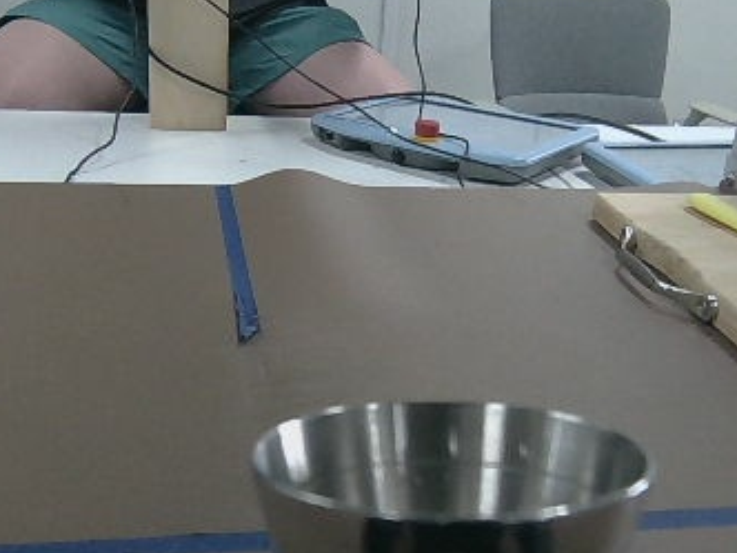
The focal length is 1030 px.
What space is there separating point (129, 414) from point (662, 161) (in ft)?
2.918

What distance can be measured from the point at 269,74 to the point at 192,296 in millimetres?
1068

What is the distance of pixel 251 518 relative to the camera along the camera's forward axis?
1.109ft

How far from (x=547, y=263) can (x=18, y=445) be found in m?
0.326

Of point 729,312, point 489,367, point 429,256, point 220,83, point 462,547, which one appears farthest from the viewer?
point 220,83

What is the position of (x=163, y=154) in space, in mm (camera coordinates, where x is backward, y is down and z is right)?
(-1162, -137, -231)

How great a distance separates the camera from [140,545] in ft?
1.055

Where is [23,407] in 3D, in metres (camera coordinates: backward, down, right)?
(-0.398, 0.051, -0.133)

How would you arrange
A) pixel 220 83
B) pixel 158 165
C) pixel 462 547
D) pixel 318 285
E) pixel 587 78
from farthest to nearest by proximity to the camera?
1. pixel 587 78
2. pixel 220 83
3. pixel 158 165
4. pixel 318 285
5. pixel 462 547

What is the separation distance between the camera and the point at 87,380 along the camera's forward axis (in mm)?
421

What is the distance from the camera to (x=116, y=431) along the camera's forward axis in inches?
15.14

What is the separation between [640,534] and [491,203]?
1.230 feet

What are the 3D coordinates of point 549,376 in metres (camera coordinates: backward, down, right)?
(-0.454, 0.044, 0.080)

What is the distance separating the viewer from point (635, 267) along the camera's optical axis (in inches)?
22.28

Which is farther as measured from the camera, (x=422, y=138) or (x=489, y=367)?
(x=422, y=138)

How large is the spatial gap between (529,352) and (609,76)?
198.7 cm

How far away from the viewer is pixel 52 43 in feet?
4.638

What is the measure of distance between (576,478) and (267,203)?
48.2cm

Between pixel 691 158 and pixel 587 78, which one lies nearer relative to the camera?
pixel 691 158

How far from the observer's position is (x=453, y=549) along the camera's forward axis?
0.502ft

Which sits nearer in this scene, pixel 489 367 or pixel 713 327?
pixel 489 367

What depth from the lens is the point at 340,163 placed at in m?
1.181

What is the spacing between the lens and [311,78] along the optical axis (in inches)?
59.05
